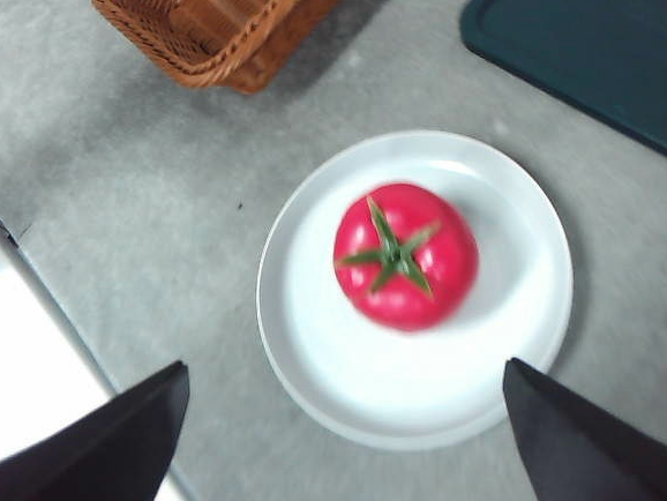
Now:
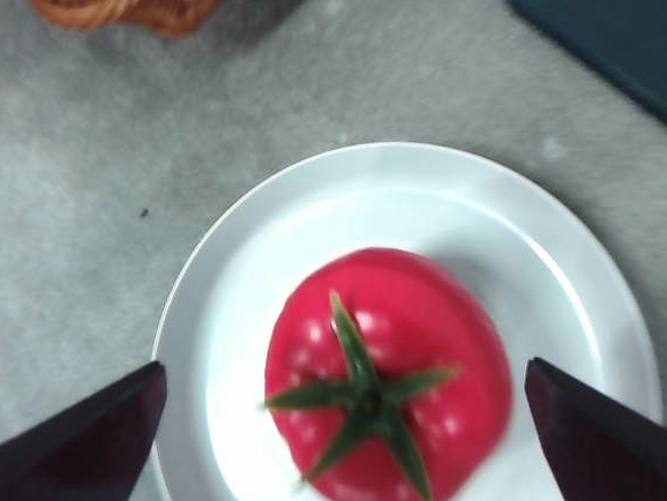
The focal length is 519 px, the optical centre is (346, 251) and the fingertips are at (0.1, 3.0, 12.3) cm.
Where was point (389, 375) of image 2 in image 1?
[404, 241]
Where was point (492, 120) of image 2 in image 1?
[461, 116]
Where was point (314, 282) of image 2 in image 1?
[359, 202]
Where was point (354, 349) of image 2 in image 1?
[384, 230]
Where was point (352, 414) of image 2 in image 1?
[384, 264]
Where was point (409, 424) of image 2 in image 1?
[417, 264]
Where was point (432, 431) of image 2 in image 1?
[430, 266]
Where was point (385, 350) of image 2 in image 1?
[401, 228]
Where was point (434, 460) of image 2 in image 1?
[433, 283]
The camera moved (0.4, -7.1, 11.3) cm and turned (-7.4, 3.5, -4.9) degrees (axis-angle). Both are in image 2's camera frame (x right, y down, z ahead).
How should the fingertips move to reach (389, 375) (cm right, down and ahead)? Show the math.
In image 1: (404, 241)
Lens distortion: small
Without the rotation = (404, 241) rotated by (7.4, -3.5, 4.9) degrees = (376, 177)
Disparity in y = 177 − 375 = -198 px
Pixels from centre = 177 − 251 = -74 px
Depth = (focal length × move down − pixels from centre × move ahead) ÷ disparity = (519 × (-7.1) − (-74) × 11.3) ÷ (-198) = (-3684.9 − (-836.2)) ÷ (-198) = -2848.7 ÷ (-198) = 14.4 cm
Right of the camera = (x − centre x) × depth ÷ focal length = (389 − 346) × 14.4 ÷ 519 = 1.2 cm
Down from the camera = (y − centre y) × depth ÷ focal length = (375 − 251) × 14.4 ÷ 519 = 3.4 cm
Offset = (right, down, depth) − fingertips = (1.2, 3.4, 14.4) − (0.1, 3.0, 12.3) = (1.1, 0.4, 2.1) cm
Would the fingertips close on that exact spot? no
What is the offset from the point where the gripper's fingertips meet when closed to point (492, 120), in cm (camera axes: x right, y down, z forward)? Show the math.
In image 1: (461, 116)
Lens distortion: small
Without the rotation = (461, 116) rotated by (7.4, -3.5, 4.9) degrees = (447, 53)
Disparity in y = 53 − 120 = -67 px
Pixels from centre = 53 − 251 = -198 px
Depth = (focal length × move down − pixels from centre × move ahead) ÷ disparity = (519 × (-7.1) − (-198) × 11.3) ÷ (-67) = (-3684.9 − (-2237.4)) ÷ (-67) = -1447.5 ÷ (-67) = 21.6 cm
Right of the camera = (x − centre x) × depth ÷ focal length = (492 − 346) × 21.6 ÷ 519 = 6.1 cm
Down from the camera = (y − centre y) × depth ÷ focal length = (120 − 251) × 21.6 ÷ 519 = -5.5 cm
Offset = (right, down, depth) − fingertips = (6.1, -5.5, 21.6) − (0.1, 3.0, 12.3) = (6.0, -8.5, 9.3) cm
Would the fingertips close on that exact spot? no
